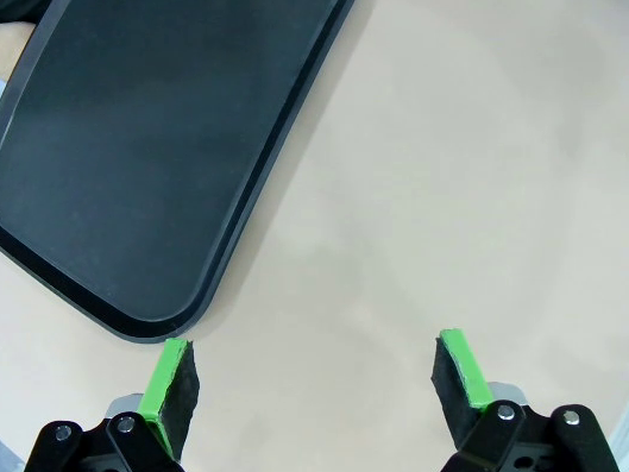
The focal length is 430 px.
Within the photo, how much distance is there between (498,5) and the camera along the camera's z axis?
27.0 centimetres

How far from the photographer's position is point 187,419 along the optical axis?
0.12 metres

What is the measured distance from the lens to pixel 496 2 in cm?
27.0

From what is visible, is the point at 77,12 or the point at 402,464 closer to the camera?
the point at 402,464

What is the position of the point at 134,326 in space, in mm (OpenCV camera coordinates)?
(-128, 65, 286)

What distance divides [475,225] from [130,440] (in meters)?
0.24

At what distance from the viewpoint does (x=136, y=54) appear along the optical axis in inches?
11.67

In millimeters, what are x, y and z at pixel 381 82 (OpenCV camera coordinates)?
(45, -105, 279)

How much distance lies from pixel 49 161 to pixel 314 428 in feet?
0.96

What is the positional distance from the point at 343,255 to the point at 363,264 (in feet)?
0.05

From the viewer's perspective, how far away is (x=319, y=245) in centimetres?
28.2

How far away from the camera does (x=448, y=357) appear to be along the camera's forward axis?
122mm

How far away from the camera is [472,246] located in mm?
271

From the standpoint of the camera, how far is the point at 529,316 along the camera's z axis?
0.27 meters

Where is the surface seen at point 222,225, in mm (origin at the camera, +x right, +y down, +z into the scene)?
(-62, -7, 286)

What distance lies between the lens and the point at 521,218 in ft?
0.88

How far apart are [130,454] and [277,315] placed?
0.20 metres

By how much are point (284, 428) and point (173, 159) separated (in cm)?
20.5

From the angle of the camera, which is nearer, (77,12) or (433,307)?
(433,307)
